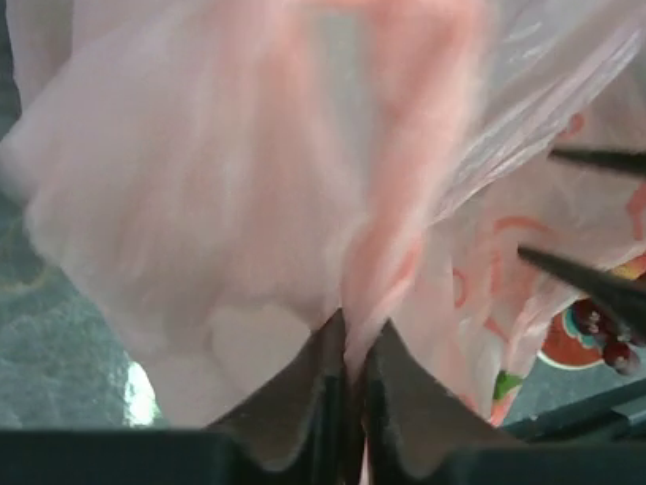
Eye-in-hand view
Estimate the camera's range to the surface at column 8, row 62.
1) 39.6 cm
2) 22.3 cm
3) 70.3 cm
2
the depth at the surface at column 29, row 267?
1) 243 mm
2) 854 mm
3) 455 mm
1
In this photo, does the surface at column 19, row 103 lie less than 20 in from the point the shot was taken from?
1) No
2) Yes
2
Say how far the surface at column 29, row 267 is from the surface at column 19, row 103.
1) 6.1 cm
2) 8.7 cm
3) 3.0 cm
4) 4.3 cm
1
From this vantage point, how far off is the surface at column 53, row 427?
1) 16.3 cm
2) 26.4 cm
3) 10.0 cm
2
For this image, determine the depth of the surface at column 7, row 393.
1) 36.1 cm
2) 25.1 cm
2
